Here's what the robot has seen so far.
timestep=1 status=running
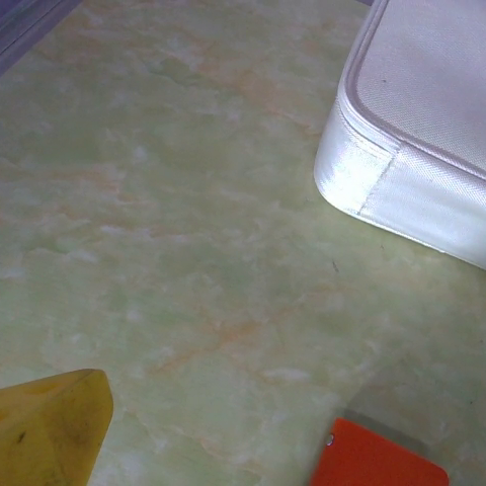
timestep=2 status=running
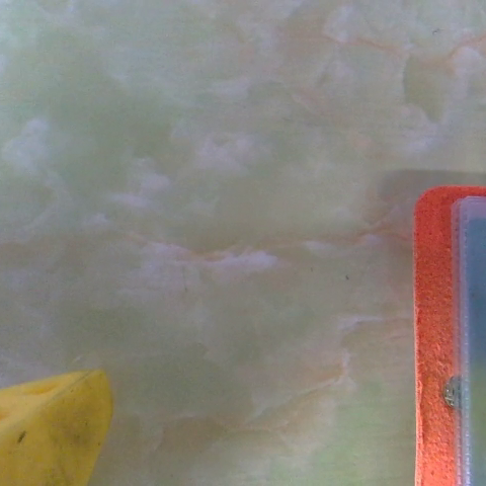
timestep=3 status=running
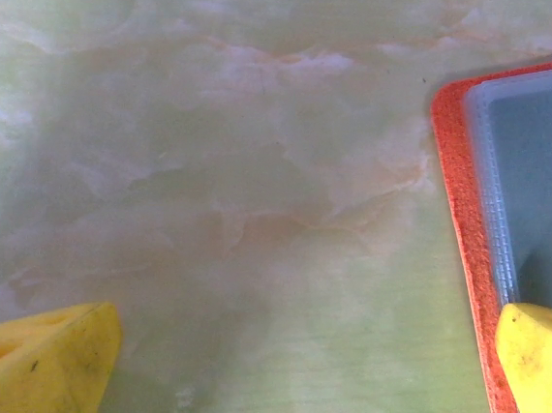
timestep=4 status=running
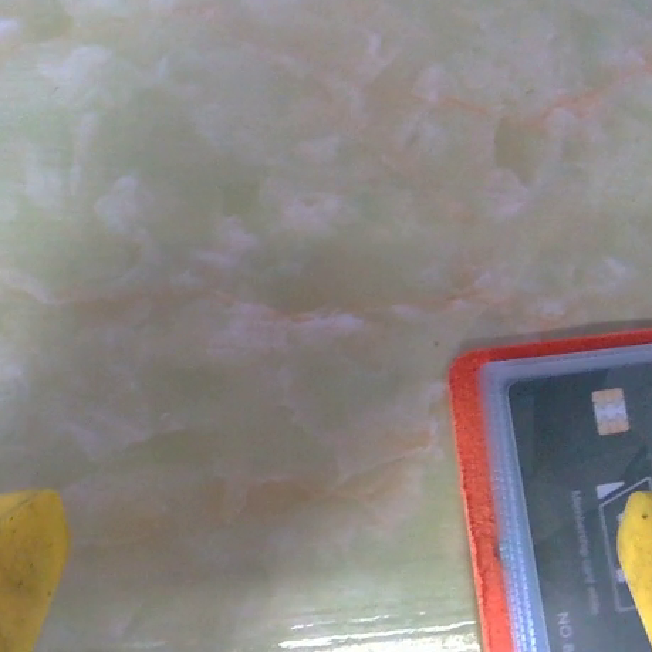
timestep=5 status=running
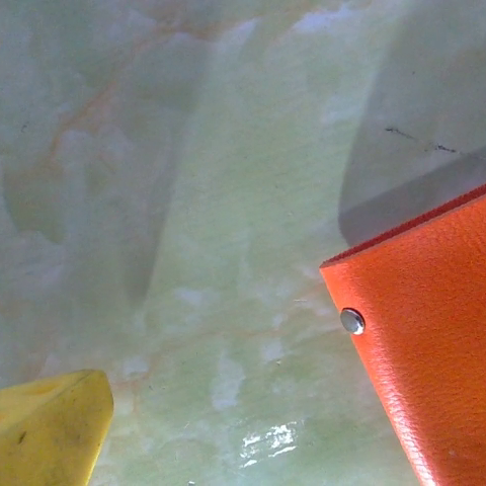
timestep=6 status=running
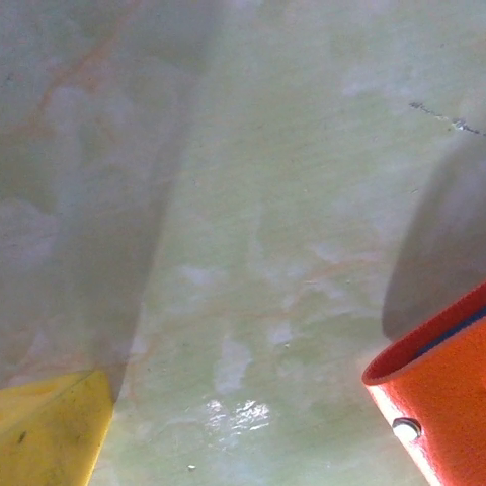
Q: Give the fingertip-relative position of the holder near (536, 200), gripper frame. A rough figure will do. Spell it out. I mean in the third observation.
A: Right: fifty-nine millimetres, up: twenty millimetres, forward: fifteen millimetres.
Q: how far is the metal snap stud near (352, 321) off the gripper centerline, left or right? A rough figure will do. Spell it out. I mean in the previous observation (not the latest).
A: Right: ten millimetres.
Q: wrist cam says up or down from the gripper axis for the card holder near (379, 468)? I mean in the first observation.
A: Down.
